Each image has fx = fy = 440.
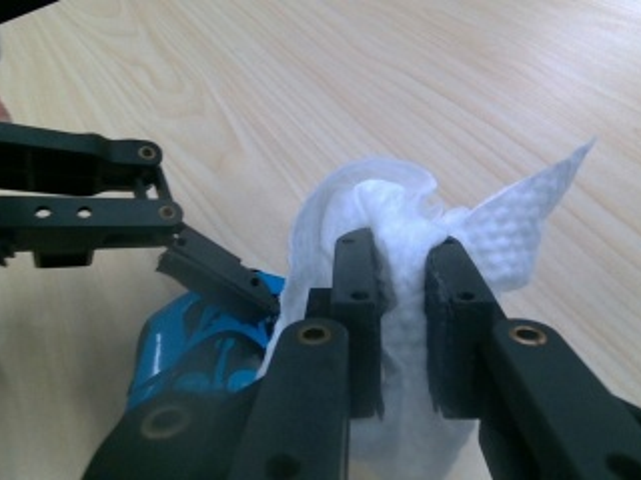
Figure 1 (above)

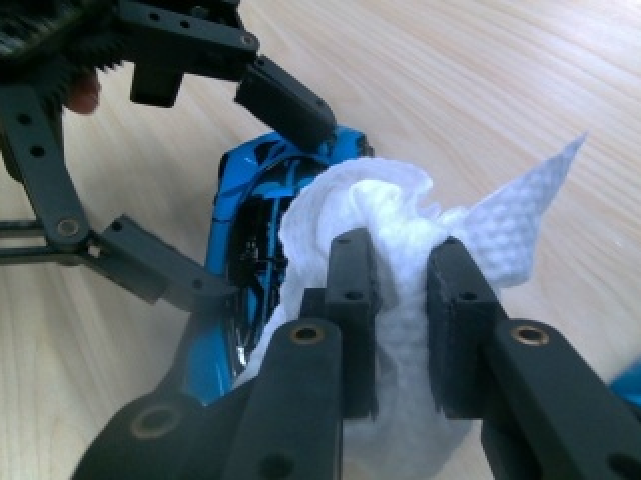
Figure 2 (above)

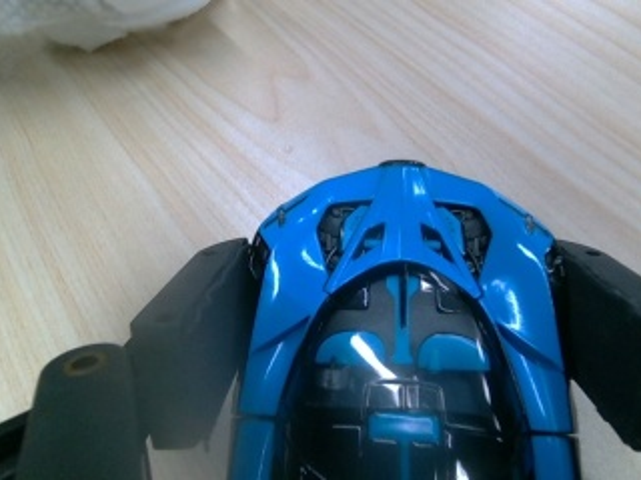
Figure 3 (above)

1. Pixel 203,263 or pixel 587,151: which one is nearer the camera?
Pixel 203,263 is closer to the camera.
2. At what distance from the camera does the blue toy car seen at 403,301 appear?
Estimated at 3.0 in.
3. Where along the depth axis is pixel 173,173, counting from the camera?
Somewhere near 6.0 in.
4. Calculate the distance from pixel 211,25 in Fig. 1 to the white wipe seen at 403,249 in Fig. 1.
I get 12.5 in.
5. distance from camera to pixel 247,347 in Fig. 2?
About 5.4 in.
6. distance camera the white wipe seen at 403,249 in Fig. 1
Its depth is about 3.2 in.
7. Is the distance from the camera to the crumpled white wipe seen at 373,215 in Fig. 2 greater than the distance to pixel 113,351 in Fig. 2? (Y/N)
N
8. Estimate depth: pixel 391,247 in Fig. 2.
I'd estimate 3.4 in.
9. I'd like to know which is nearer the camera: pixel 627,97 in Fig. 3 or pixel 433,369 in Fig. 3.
Pixel 433,369 in Fig. 3 is closest.
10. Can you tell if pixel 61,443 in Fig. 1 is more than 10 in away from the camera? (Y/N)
N
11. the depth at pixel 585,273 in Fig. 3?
That's 2.9 in.
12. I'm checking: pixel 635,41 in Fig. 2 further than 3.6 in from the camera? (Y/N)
Y
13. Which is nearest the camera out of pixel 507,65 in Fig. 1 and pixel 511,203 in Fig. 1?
Pixel 511,203 in Fig. 1 is closer to the camera.
